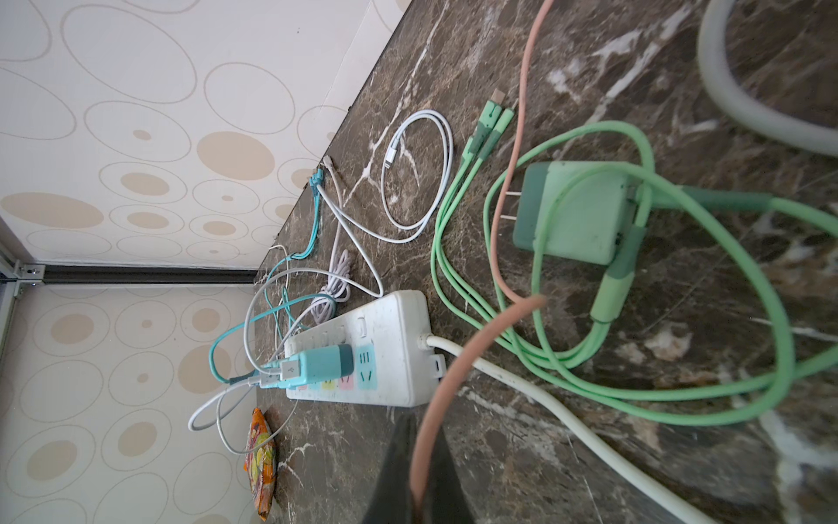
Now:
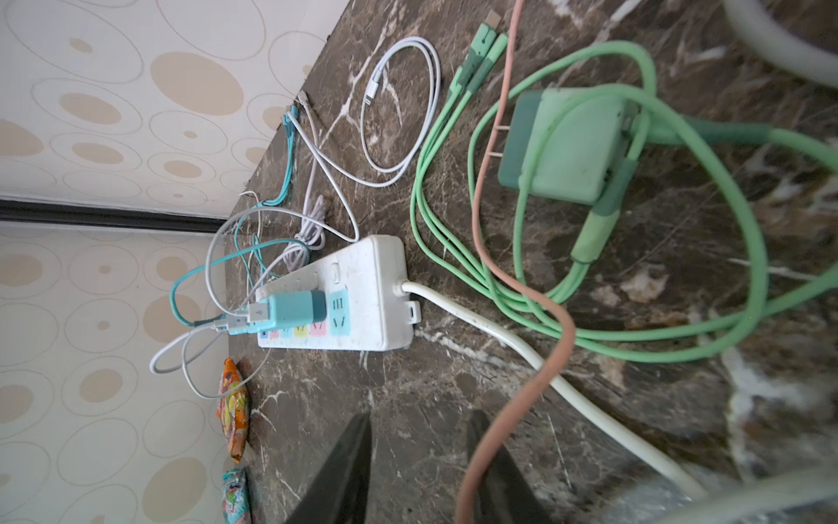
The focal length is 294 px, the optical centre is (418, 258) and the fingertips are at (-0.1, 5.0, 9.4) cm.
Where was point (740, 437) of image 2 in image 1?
[794, 510]
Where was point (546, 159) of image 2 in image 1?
[557, 226]
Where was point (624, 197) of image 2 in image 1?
[637, 258]
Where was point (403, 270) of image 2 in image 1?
[427, 324]
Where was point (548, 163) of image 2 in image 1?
[559, 230]
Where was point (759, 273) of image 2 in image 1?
[783, 334]
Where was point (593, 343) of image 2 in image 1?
[622, 403]
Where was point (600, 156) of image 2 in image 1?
[609, 224]
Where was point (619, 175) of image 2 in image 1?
[629, 240]
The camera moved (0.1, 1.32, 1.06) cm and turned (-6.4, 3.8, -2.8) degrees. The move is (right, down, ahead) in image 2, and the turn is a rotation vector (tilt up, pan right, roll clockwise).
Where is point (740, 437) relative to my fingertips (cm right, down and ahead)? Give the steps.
Match in image 1: (794, 510)
Lens distortion: small, but non-square pixels can throw off triangulation
Estimated depth ≈ 10.1 cm
Right of the camera ≈ 11.1 cm
Down from the camera ≈ 5.8 cm
Offset = (right, down, depth) - fingertips = (11.1, 5.8, 10.1) - (-0.1, 5.0, 9.4) = (11.2, 0.8, 0.7) cm
Between the fingers? no
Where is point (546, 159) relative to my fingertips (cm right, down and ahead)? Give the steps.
Match in image 1: (557, 226)
Lens distortion: small, but non-square pixels can throw off triangulation
Estimated depth ≈ 12.5 cm
Right of the camera ≈ 5.4 cm
Down from the camera ≈ -4.0 cm
Offset = (right, down, depth) - fingertips = (5.4, -4.0, 12.5) - (-0.1, 5.0, 9.4) = (5.5, -9.0, 3.1) cm
Between the fingers? no
